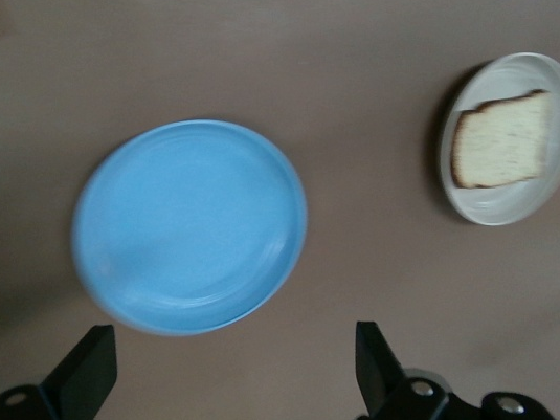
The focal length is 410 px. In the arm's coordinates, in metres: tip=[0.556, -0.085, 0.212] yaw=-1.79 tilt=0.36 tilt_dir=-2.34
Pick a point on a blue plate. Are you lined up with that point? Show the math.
Blue plate: pixel (189, 225)
Spot straight below the gripper: (177, 187)
Gap right in the image ≈ 0.008 m
Gap up in the image ≈ -0.037 m
Image right, in the arm's axes = (cos(yaw), sin(yaw)) = (cos(-1.79), sin(-1.79)) = (-0.217, -0.976)
Image up, in the arm's axes = (-sin(yaw), cos(yaw)) = (0.976, -0.217)
Move = gap right * image right + gap up * image up = 0.008 * (-0.217, -0.976) + (-0.037) * (0.976, -0.217) = (-0.038, 0.000) m
Goal = tip + move = (0.556, -0.085) + (-0.038, 0.000) = (0.518, -0.085) m
Distance to move = sqrt((-0.038)^2 + 0.000^2) = 0.038 m
Lined up (within 0.02 m)? 0.038 >= 0.02, so no
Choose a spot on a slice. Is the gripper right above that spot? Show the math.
Slice: pixel (501, 138)
Spot straight below the gripper: (177, 187)
Gap right in the image ≈ 0.365 m
Gap up in the image ≈ 0.017 m
Image right, in the arm's axes = (cos(yaw), sin(yaw)) = (cos(-1.79), sin(-1.79)) = (-0.217, -0.976)
Image up, in the arm's axes = (-sin(yaw), cos(yaw)) = (0.976, -0.217)
Move = gap right * image right + gap up * image up = 0.365 * (-0.217, -0.976) + 0.017 * (0.976, -0.217) = (-0.063, -0.360) m
Goal = tip + move = (0.556, -0.085) + (-0.063, -0.360) = (0.493, -0.445) m
Distance to move = sqrt((-0.063)^2 + (-0.360)^2) = 0.365 m
Lined up (within 0.02 m)? 0.365 >= 0.02, so no
